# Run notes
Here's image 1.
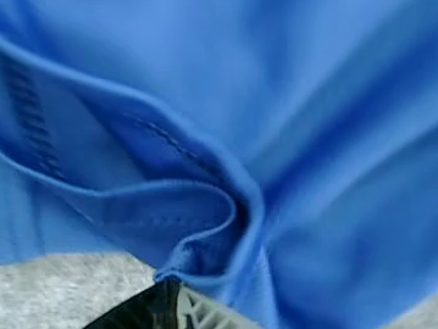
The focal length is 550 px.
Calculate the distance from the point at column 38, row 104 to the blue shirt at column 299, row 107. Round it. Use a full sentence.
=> In the real scene, the point at column 38, row 104 and the blue shirt at column 299, row 107 are separated by 0.06 m, point to point.
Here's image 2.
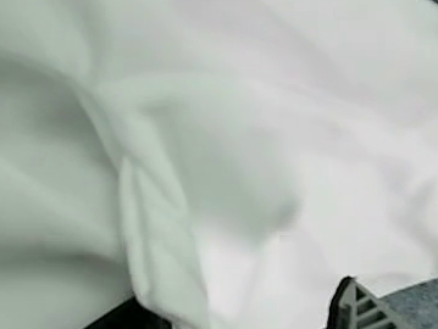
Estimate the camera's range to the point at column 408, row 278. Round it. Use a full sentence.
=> The z-distance from the camera to the point at column 408, row 278 is 0.17 m.
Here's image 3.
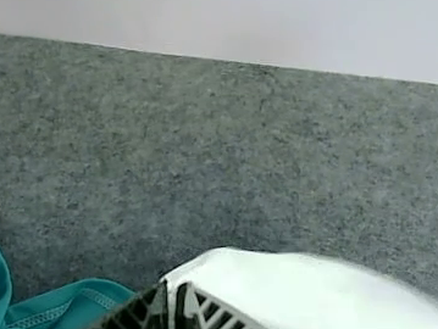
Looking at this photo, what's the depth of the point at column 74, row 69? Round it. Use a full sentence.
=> In this image, the depth of the point at column 74, row 69 is roughly 0.42 m.
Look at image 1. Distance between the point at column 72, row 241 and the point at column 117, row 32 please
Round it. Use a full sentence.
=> Between the point at column 72, row 241 and the point at column 117, row 32, the distance is 0.05 m.
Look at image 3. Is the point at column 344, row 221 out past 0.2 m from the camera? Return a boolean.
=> True
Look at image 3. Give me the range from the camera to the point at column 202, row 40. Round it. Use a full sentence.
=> The depth at the point at column 202, row 40 is 0.43 m.
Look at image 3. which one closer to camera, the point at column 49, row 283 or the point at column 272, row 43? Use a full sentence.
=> Looking at the point at column 49, row 283 and the point at column 272, row 43, what sits nearer the lens is the point at column 49, row 283.
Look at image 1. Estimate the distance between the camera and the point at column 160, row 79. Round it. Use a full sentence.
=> In camera coordinates, the point at column 160, row 79 has a depth of 0.13 m.
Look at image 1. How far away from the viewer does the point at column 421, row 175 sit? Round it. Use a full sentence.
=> The range from the camera to the point at column 421, row 175 is 0.14 m.
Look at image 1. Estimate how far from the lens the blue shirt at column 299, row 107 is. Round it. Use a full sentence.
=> The estimated depth of the blue shirt at column 299, row 107 from the camera is 0.13 m.
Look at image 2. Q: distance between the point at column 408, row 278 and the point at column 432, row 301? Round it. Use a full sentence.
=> The point at column 408, row 278 and the point at column 432, row 301 are 0.02 m apart.
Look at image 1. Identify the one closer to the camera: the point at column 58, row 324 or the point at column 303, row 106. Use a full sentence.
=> Comparing the point at column 58, row 324 and the point at column 303, row 106, the smaller distance from the camera belongs to the point at column 303, row 106.
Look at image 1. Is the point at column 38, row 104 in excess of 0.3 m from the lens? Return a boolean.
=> False
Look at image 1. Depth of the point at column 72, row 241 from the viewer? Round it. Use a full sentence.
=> The image puts the point at column 72, row 241 at a depth of 0.14 m.
